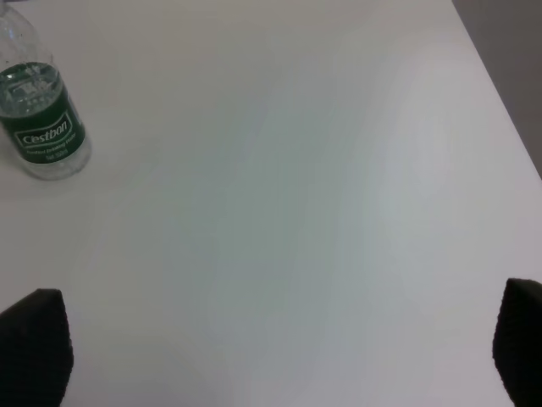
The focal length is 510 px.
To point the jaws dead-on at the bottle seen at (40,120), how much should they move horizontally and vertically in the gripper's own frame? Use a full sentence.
To point right at the bottle seen at (40,120), I need to shift 12.4 cm left and 0.6 cm up.
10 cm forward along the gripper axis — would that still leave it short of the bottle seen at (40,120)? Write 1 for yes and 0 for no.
1
